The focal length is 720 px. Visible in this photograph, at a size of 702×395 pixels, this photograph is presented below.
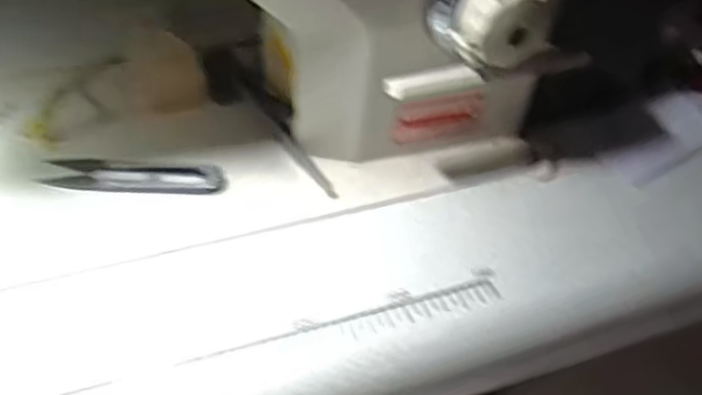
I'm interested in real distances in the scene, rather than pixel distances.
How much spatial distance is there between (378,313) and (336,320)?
0.069ft

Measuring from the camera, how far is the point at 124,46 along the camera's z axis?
0.475 metres

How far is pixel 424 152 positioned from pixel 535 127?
7.5 cm

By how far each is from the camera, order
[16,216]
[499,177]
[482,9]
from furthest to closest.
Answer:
1. [499,177]
2. [16,216]
3. [482,9]

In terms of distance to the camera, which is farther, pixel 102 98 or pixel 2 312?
pixel 102 98

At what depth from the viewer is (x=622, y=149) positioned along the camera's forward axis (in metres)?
0.446

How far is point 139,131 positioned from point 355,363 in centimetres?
20.6

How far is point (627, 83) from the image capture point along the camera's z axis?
17.41 inches

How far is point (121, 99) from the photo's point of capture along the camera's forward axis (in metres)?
0.458

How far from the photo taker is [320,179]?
0.416m

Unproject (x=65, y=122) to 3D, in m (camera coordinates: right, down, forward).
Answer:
(-0.171, -0.045, 0.432)

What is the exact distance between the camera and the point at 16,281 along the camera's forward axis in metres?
0.360

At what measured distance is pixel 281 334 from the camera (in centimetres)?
34.4

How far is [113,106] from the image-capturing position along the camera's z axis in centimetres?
45.4

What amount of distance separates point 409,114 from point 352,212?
0.065 meters

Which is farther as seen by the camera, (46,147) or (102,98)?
(102,98)

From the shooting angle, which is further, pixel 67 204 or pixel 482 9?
pixel 67 204

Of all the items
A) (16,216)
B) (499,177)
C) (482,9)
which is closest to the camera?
(482,9)

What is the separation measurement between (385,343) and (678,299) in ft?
0.509

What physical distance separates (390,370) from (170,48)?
257 mm

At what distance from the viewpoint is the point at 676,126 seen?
1.523 ft

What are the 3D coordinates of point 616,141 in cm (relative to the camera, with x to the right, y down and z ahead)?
(16.5, -3.5, 44.7)

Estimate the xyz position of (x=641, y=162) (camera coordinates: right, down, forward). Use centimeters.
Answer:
(17.8, -2.1, 44.1)
